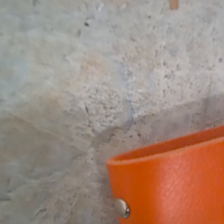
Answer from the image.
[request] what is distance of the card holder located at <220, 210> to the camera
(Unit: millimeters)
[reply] It's 74mm away.
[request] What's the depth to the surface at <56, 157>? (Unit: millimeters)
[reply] The surface at <56, 157> sits about 81mm away.
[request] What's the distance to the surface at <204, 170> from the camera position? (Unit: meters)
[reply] It's 0.071m away.
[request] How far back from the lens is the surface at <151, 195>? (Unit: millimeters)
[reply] The depth is 70mm.
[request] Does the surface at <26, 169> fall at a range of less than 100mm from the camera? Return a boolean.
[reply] True
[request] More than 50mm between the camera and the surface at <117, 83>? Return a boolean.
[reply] True
